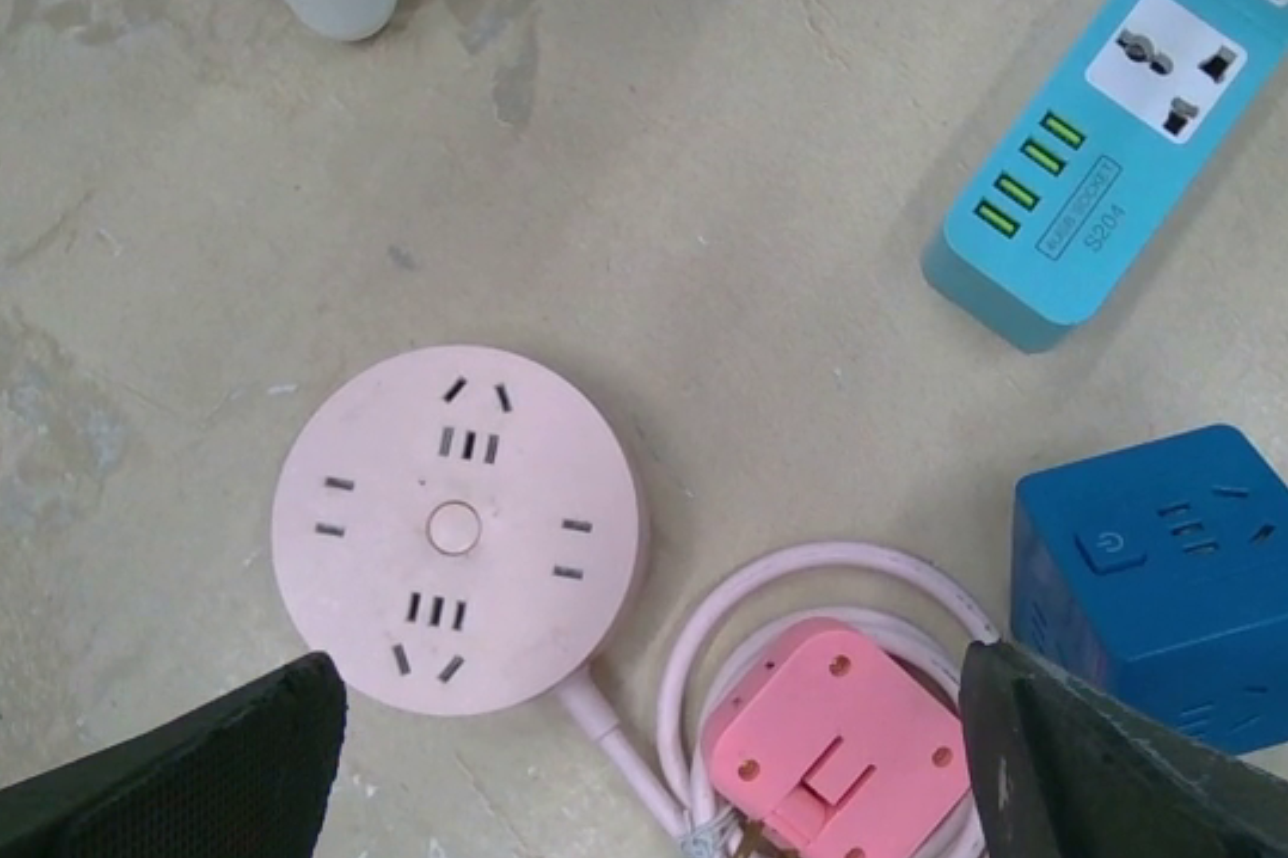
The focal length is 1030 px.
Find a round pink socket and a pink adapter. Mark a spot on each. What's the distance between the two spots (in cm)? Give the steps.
Round pink socket: at (455, 524), depth ≈ 27.6 cm
Pink adapter: at (835, 756), depth ≈ 27.0 cm
Offset across the image ≈ 11.8 cm
Depth offset = 27.6 − 27.0 = 0.6 cm
Straight-line distance = √(offset across the image² + depth offset²) = √(11.8² + 0.6²) = 11.8 cm
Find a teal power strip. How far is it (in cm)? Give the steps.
Pixel: (1066, 201)
Opposite edges: (1059, 69), (1197, 171)
Apparent span = √((1197 − 1059)² + (171 − 69)²) = 172 px
Real span ≈ 4.7 cm
Depth = focal length × real span / apparent span = 1030 × 4.7 / 172 = 28.1 cm
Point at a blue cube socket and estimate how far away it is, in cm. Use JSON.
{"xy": [1186, 584], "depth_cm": 22.5}
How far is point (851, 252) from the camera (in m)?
0.31
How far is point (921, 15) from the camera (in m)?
0.32
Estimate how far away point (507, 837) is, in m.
0.30
